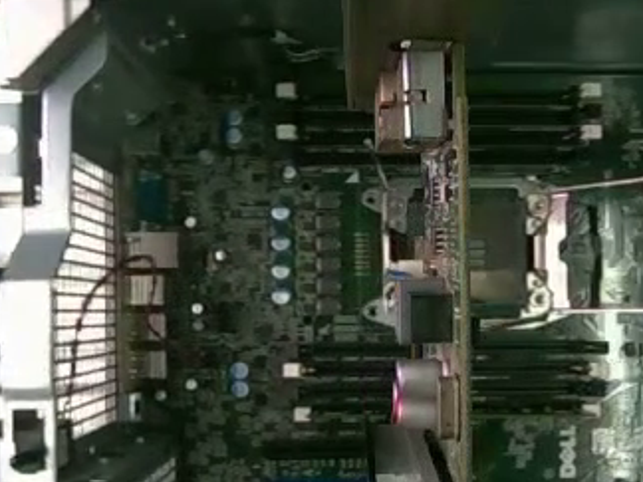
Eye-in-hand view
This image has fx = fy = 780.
Looking at this photo, would you say the point at [245, 318] is nearer to the camera than the point at [8, 2]? Answer in JSON.
Answer:
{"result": false}
Can you estimate how far the point at [219, 381] is from the point at [245, 318]? In mm, please. Answer in JSON.
Answer:
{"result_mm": 34}
Does the camera see the point at [122, 76] from a shorter distance than the point at [360, 248]? Answer in JSON.
Answer:
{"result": true}
What is the distance between the point at [360, 248] and the point at [175, 161], measured point to point? In mm, please. Answer in JSON.
Answer:
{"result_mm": 102}
Give me the depth of the point at [116, 282]. In mm, please. Answer in JSON.
Answer:
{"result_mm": 355}
So how far away from us is the point at [175, 161] in this picture? In mm, please. Answer in JSON.
Answer:
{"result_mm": 399}
how far away is the point at [219, 381] from the camera in this shot
In mm, please. Answer in JSON.
Answer:
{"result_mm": 388}
how far apart the point at [116, 282] and the point at [122, 76]
In mm, please. Answer in JSON.
Answer:
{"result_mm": 97}
